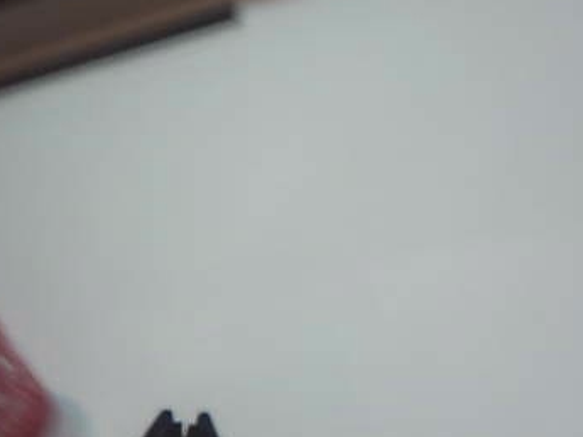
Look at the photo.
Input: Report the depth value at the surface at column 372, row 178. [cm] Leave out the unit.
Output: 40.8
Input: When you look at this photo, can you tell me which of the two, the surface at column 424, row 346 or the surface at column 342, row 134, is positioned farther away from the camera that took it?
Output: surface at column 342, row 134
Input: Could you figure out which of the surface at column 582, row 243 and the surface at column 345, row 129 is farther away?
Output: surface at column 345, row 129
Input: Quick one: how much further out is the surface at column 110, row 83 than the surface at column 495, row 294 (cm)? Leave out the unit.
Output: 32.2
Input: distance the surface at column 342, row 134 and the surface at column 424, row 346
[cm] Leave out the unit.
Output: 17.5
